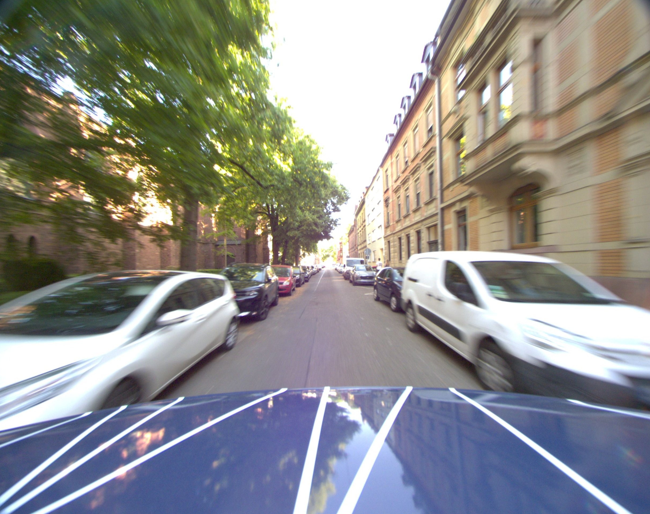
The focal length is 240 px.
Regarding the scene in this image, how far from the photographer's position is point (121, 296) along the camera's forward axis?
2885 millimetres

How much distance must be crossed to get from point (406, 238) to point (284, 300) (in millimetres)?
11966

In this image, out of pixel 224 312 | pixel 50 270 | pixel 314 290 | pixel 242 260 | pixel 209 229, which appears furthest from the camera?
pixel 242 260

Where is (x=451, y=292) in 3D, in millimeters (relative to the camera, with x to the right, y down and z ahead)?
(2068, 579, 3924)

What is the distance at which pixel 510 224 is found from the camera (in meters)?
8.46

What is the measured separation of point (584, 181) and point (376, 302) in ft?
22.6

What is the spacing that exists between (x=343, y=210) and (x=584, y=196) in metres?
28.5

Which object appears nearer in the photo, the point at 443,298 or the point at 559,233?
the point at 443,298

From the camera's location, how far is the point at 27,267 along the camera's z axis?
9495 mm

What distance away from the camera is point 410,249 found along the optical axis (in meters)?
19.4

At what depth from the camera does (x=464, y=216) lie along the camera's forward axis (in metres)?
11.5

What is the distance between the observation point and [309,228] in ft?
86.3

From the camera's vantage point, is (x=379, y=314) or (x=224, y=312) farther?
(x=379, y=314)

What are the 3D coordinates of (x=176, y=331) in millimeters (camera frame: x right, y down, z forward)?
(-1659, 832, 2722)

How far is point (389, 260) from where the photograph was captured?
24.9m

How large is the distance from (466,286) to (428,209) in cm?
1293

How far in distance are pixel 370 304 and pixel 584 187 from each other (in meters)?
7.13

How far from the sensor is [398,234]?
2150 cm

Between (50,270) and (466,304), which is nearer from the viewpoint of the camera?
(466,304)

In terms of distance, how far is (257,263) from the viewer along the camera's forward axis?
1816 inches

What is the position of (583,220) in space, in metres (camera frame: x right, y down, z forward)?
(6.24, -0.88, 5.82)

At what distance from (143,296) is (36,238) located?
20.3 m

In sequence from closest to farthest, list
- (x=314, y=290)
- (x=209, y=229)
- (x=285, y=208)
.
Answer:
1. (x=314, y=290)
2. (x=285, y=208)
3. (x=209, y=229)
